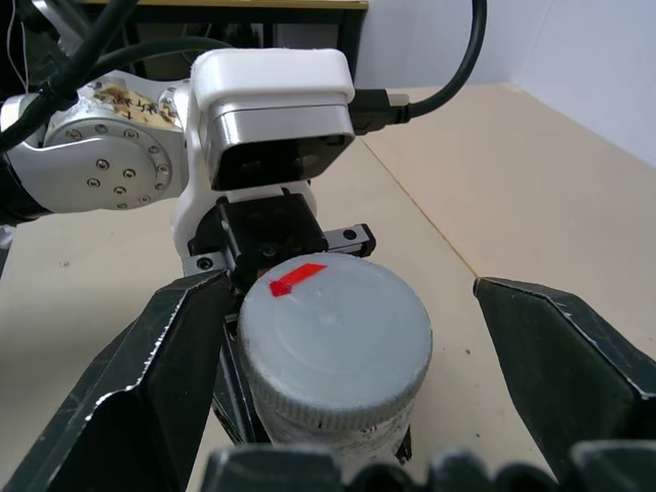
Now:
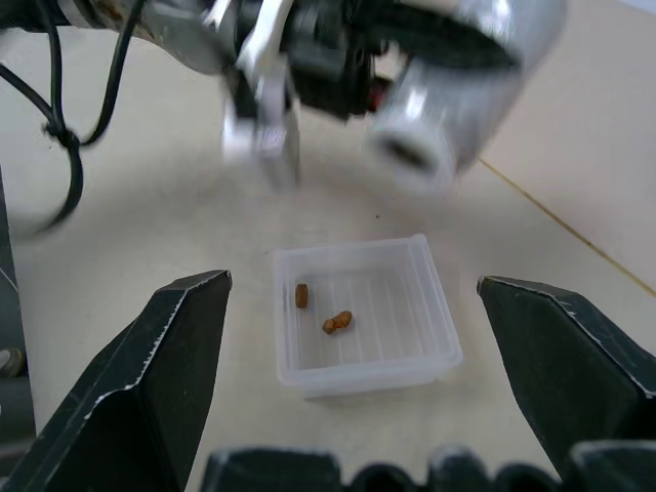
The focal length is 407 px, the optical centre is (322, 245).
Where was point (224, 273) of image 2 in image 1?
on the gripper
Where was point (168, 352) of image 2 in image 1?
on the gripper
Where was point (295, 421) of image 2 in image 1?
out of view
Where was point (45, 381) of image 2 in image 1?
out of view
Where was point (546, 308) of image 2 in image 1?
on the gripper
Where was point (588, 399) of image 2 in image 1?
on the gripper
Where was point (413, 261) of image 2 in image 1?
out of view
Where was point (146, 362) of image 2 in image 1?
on the gripper
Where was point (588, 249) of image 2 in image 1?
out of view
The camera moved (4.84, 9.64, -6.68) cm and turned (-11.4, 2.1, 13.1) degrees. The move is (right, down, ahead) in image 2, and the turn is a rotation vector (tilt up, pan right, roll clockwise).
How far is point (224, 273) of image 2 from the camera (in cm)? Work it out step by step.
Match in image 1: it moves with the camera, so can't triangulate
Depth ~ 10.1 cm
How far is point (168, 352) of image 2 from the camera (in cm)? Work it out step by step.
Match in image 1: it moves with the camera, so can't triangulate
Depth ~ 6.6 cm
